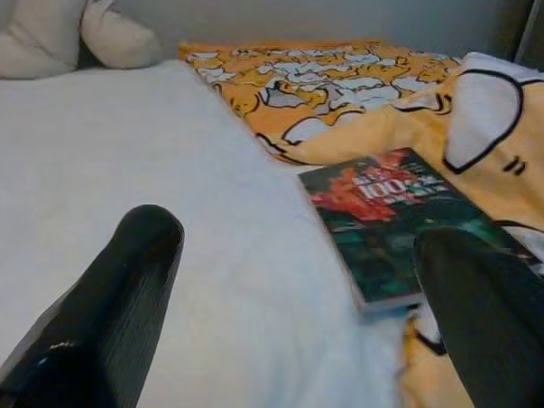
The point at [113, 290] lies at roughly 2.5 inches from the camera.
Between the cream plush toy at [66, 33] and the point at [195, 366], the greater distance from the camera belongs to the cream plush toy at [66, 33].
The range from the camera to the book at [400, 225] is 12.6 inches.
